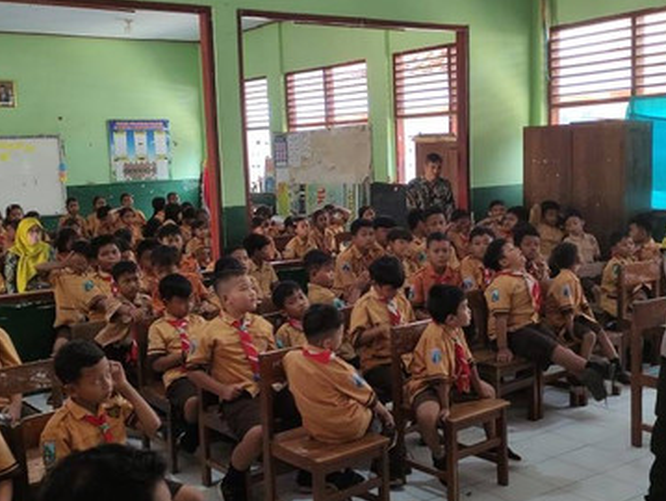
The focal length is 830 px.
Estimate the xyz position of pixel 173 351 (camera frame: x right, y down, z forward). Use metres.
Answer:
(-0.86, 0.54, 4.45)

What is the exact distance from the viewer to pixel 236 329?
4.34 m

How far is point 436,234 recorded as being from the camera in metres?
6.21

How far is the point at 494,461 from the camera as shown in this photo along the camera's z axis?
4327 millimetres

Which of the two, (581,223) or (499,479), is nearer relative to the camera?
(499,479)

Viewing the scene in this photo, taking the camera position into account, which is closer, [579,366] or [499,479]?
[499,479]

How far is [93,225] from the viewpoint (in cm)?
963

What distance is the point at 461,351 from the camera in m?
4.21

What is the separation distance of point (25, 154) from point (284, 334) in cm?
816

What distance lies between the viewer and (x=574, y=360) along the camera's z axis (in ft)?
16.5

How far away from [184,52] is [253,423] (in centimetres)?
1006

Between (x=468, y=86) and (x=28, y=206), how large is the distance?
6.44m

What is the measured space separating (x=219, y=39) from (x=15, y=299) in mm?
2660

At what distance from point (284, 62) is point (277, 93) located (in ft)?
1.51

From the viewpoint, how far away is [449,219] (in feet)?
26.0

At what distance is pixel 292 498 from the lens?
411 centimetres

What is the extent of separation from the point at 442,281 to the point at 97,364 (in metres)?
3.06

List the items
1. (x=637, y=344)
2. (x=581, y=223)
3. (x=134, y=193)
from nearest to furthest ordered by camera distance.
(x=637, y=344) < (x=581, y=223) < (x=134, y=193)

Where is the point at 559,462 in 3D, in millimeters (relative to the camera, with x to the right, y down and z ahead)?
(1219, 1144, 4400)

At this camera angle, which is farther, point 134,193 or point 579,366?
point 134,193

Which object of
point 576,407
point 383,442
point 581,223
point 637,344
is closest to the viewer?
point 383,442

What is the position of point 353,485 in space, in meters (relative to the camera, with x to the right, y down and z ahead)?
(0.09, 1.08, 3.79)

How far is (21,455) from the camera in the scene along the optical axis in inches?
114
